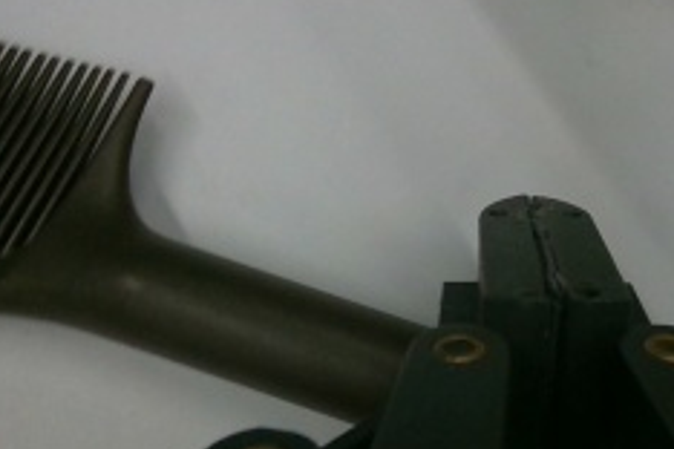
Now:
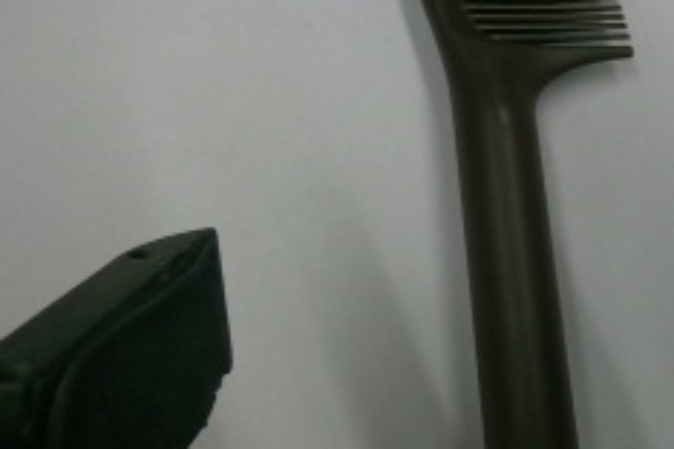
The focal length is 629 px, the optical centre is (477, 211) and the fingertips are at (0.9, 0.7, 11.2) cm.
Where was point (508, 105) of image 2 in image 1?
[125, 266]
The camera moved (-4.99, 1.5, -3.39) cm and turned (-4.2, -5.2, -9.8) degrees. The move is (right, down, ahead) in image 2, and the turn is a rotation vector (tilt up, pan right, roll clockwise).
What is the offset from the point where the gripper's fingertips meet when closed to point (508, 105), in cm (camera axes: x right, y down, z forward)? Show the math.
Match in image 1: (125, 266)
Lens distortion: small
Corrected for the turn = (125, 266) rotated by (4.2, 5.2, 9.8) degrees = (196, 165)
Disparity in x = 196 - 508 = -312 px
Pixels from centre = 196 - 477 = -281 px
Depth = (focal length * move right - pixels from centre * move ahead) / disparity = (629 * (-4.99) - (-281) * (-3.39)) / (-312) = (-3138.71 - 952.59) / (-312) = -4091.3 / (-312) = 13.1 cm
Right of the camera = (x - centre x) * depth / focal length = (508 - 477) * 13.1 / 629 = 0.6 cm
Down from the camera = (y - centre y) * depth / focal length = (105 - 211) * 13.1 / 629 = -2.2 cm
Offset = (right, down, depth) - fingertips = (0.6, -2.2, 13.1) - (0.9, 0.7, 11.2) = (-0.3, -2.9, 1.9) cm
Is that point where the fingertips would close? no
